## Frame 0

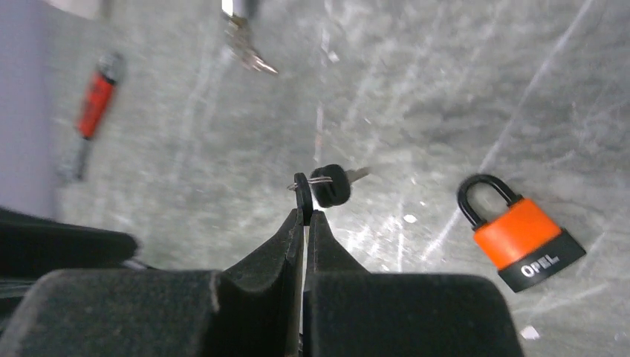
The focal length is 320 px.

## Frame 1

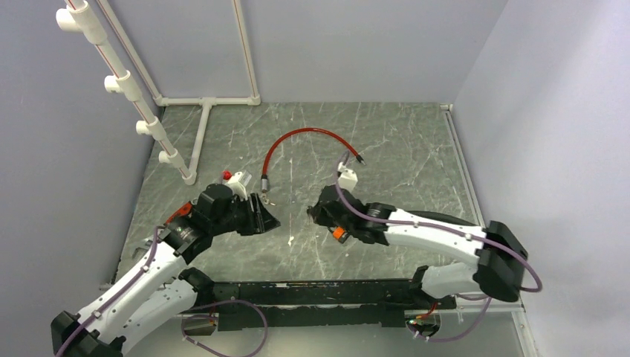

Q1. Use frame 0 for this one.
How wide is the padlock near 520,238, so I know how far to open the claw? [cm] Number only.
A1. 4.2

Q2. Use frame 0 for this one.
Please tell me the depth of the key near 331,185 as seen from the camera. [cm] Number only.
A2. 15.1

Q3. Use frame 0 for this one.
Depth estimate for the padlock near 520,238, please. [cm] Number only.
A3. 19.0

